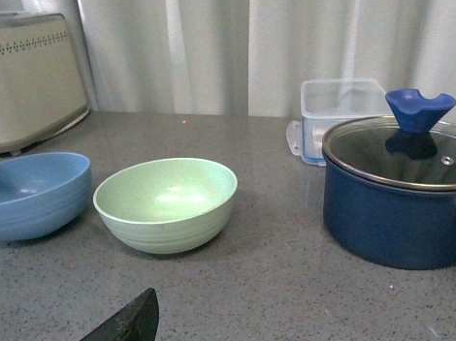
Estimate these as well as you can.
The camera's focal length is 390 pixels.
### In the picture, is the blue bowl at (37, 203) further left or further right than the green bowl at (168, 205)?
Left.

### In this gripper camera view, is the green bowl at (168, 205) too wide to fit between fingers that open to 10 in?
No.

